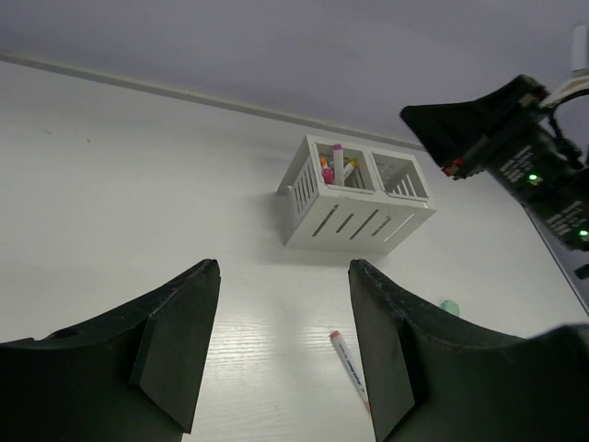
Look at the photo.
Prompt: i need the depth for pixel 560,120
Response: Maybe 860 millimetres.

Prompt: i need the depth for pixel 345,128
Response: Maybe 805 millimetres.

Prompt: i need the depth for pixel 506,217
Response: Maybe 804 millimetres.

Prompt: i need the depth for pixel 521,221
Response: Maybe 820 millimetres.

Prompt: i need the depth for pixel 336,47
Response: Maybe 653 millimetres.

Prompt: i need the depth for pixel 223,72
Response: Maybe 664 millimetres.

